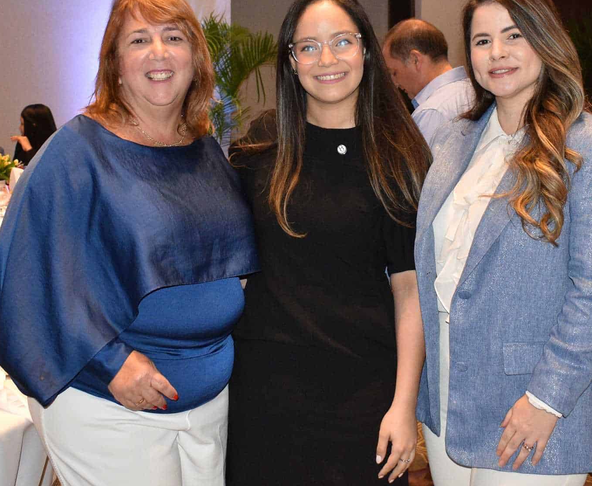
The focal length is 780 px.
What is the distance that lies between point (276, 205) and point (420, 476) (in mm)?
2159

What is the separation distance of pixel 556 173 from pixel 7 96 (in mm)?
7810

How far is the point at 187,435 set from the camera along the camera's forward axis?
1.82 m

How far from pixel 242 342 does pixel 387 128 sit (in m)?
0.63

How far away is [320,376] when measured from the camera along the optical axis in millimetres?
1845

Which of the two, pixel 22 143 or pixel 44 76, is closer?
pixel 22 143

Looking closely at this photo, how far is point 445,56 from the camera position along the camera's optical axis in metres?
4.40

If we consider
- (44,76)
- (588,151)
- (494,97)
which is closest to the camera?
(588,151)

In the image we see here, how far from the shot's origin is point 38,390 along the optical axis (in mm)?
1669

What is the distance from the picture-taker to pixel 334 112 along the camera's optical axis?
1.92 m

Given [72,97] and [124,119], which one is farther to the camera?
[72,97]

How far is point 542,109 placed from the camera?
1.63m

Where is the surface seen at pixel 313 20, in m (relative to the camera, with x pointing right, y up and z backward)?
(0.04, 0.53, -1.85)

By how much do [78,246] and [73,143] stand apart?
0.74 feet

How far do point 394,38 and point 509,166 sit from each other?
3.00 metres

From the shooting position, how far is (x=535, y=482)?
1605mm

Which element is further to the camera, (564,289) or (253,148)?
(253,148)

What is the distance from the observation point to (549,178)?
1.50 m

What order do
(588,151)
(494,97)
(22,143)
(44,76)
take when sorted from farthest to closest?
(44,76) → (22,143) → (494,97) → (588,151)

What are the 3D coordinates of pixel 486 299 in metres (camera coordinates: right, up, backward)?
(0.40, -0.12, -1.61)

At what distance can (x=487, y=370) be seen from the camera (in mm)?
1633

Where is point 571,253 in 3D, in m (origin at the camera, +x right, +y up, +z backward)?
(0.54, -0.02, -1.52)

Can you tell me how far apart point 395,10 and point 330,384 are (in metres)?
7.24
